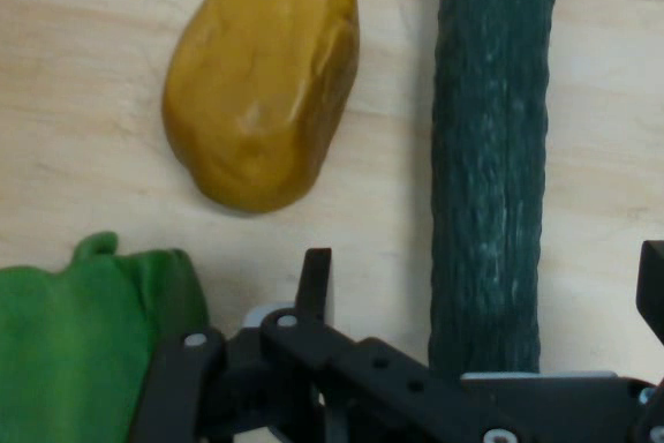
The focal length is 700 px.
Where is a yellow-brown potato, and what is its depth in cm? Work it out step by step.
Pixel: (258, 81)
Opposite edges: (176, 46), (343, 106)
Apparent size = sqrt((343 - 176)**2 + (106 - 46)**2) = 177 px
Real size ~ 6.1 cm
Distance from the camera = focal length * real size / apparent size = 700 * 6.1 / 177 = 24.1 cm
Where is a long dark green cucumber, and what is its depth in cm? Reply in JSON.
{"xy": [490, 140], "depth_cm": 22.5}
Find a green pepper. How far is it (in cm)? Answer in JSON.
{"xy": [81, 348], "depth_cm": 19.4}
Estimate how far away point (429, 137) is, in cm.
26.6
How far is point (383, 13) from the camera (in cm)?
27.7
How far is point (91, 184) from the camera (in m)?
0.27
